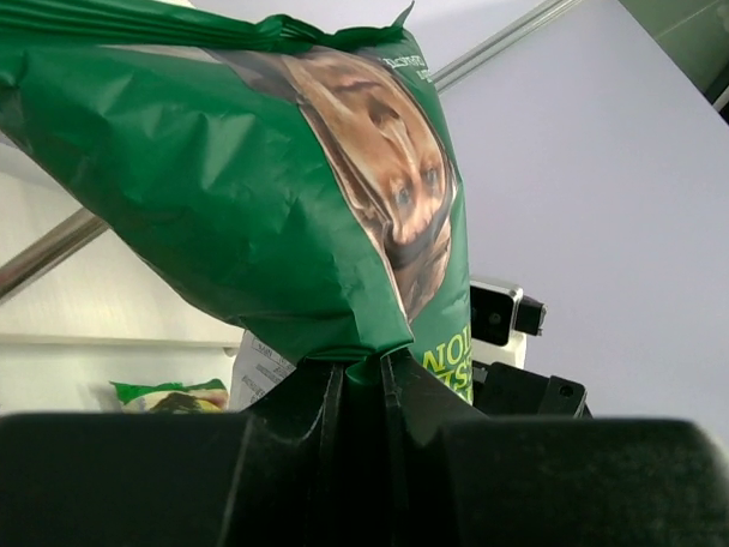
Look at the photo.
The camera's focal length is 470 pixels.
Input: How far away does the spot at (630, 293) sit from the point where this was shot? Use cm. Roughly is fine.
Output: 79
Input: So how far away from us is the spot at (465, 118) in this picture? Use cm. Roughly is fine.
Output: 94
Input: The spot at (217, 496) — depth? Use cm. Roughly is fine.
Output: 4
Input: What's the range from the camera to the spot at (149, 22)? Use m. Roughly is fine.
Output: 0.10
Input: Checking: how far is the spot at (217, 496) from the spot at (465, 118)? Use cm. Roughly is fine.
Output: 98
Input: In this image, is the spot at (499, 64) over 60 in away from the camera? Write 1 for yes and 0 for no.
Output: 0
